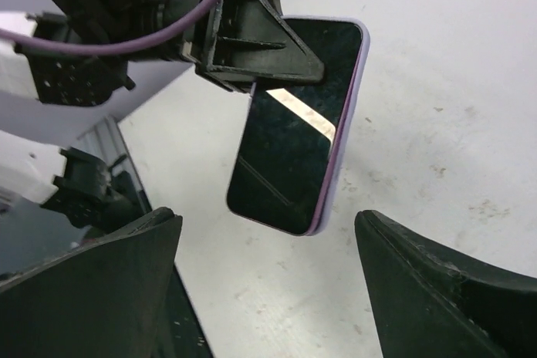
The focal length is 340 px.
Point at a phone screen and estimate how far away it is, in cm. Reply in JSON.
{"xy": [292, 146], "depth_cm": 22.8}
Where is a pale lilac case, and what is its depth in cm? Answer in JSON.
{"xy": [342, 138], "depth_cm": 21.6}
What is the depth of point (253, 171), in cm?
23.9
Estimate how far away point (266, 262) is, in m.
0.43
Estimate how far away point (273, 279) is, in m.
0.42
